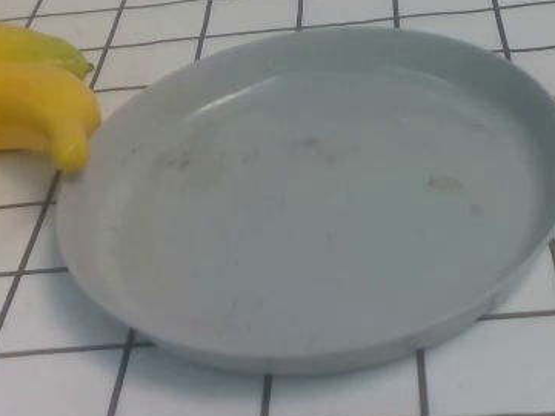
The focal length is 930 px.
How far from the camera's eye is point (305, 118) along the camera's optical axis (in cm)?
40.0

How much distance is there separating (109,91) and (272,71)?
0.081 metres

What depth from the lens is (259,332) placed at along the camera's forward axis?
31.0cm

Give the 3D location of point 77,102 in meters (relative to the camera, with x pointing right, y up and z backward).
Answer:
(-0.078, 0.042, -0.379)

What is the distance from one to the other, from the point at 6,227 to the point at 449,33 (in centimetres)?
21.7

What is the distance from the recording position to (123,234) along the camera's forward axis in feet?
1.187

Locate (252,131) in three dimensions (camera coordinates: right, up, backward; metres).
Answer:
(-0.010, 0.033, -0.400)

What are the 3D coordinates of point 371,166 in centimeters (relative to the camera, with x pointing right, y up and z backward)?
(3.7, 1.7, -36.7)

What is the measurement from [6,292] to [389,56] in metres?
0.187

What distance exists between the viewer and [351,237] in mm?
338

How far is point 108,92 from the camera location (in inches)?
17.69

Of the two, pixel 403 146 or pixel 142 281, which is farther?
pixel 403 146

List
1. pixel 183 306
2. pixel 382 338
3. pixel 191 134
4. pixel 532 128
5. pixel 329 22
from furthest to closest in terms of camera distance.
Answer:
pixel 329 22 > pixel 191 134 > pixel 532 128 > pixel 183 306 > pixel 382 338

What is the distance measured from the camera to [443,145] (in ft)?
1.209

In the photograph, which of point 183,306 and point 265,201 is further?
point 265,201

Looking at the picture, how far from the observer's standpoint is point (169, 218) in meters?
0.365

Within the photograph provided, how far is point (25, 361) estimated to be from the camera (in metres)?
0.324

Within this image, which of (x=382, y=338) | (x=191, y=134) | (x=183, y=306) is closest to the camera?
(x=382, y=338)

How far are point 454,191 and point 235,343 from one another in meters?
0.102

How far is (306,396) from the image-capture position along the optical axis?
11.38 inches

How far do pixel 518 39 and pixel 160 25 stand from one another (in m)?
0.185

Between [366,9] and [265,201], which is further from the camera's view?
[366,9]

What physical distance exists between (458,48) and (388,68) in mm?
34
